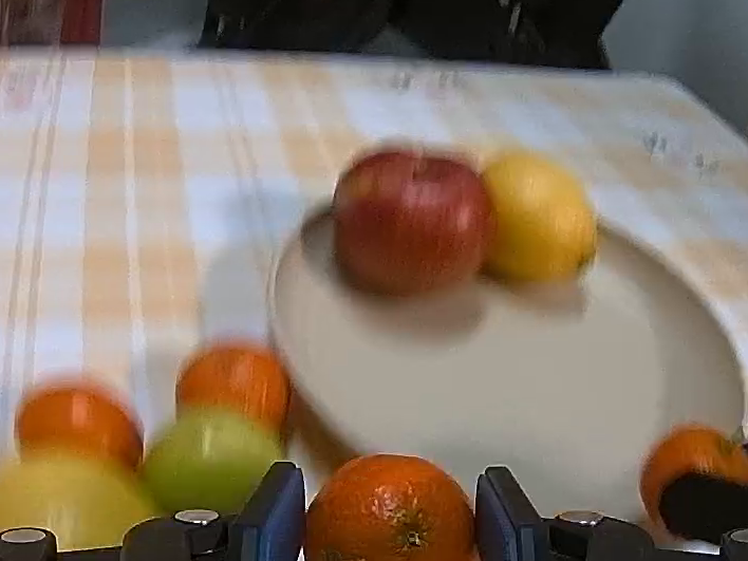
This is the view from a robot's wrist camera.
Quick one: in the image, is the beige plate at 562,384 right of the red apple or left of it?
Right.
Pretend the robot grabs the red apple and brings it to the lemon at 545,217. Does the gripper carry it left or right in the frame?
Right.
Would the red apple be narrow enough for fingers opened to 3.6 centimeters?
No.
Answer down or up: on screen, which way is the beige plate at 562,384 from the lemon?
Down.
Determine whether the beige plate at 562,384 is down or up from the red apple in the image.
Down.
